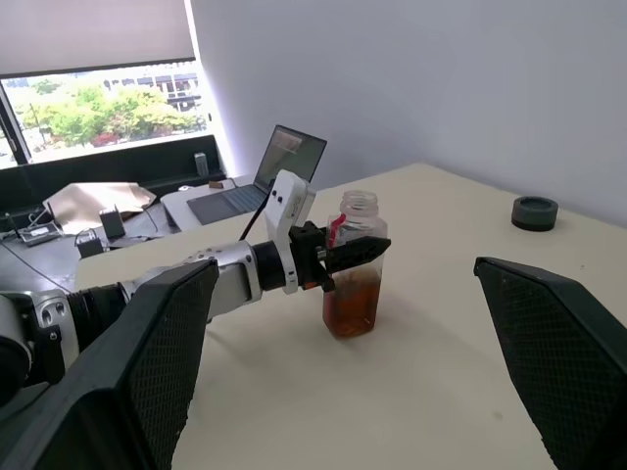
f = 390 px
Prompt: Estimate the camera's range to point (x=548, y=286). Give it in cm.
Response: Around 7.5 centimeters.

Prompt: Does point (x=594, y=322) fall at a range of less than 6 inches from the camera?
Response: Yes

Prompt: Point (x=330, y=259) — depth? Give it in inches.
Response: 14.4 inches from the camera.

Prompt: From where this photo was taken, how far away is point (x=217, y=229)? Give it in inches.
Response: I'd say 26.5 inches.

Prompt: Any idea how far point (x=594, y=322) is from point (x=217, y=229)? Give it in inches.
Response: 25.3 inches or so.

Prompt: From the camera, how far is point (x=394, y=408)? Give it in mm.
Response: Roughly 339 millimeters from the viewpoint.

